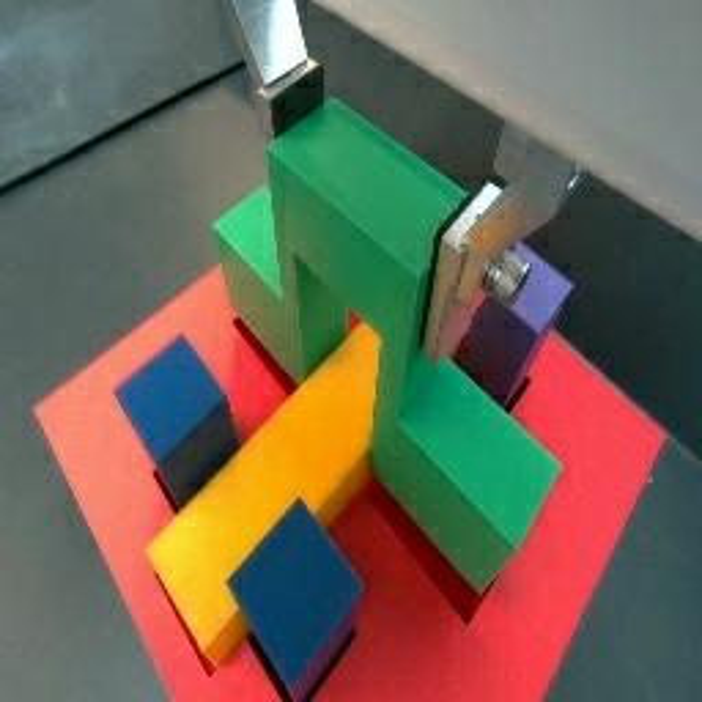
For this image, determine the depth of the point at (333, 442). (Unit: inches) The camera sees the point at (333, 442) at a depth of 7.1in.
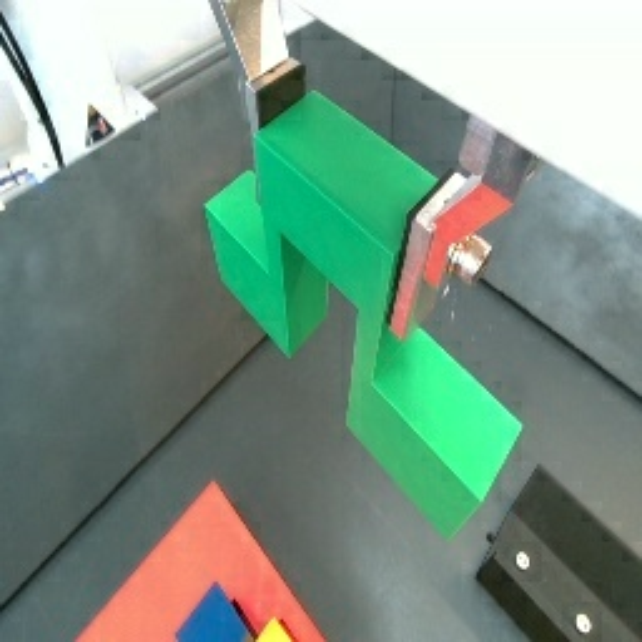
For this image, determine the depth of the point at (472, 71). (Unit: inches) The camera sees the point at (472, 71) at a depth of 2.6in.
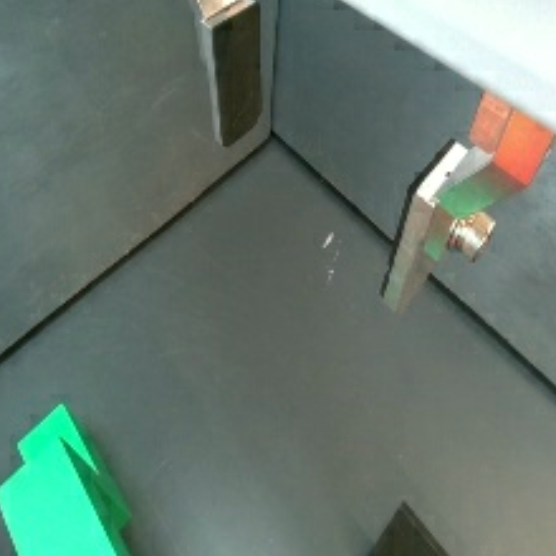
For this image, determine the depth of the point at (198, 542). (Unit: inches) The camera sees the point at (198, 542) at a depth of 10.2in.
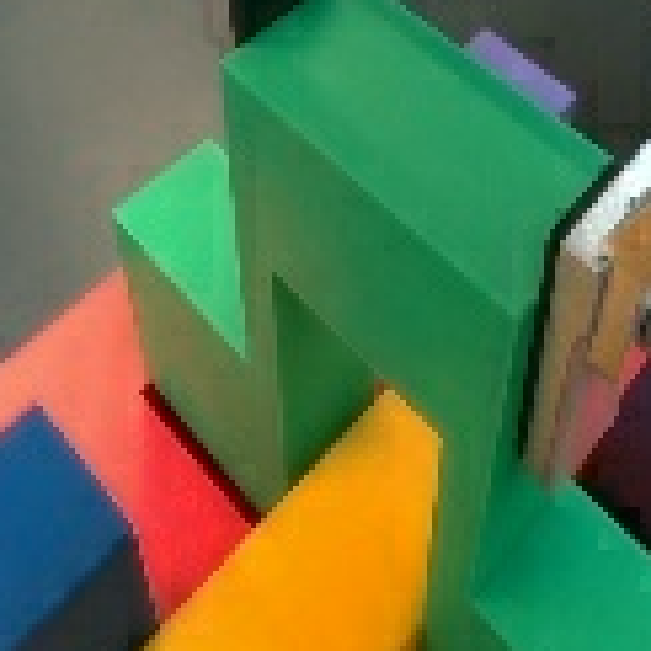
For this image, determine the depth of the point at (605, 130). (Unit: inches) The camera sees the point at (605, 130) at a depth of 12.8in.
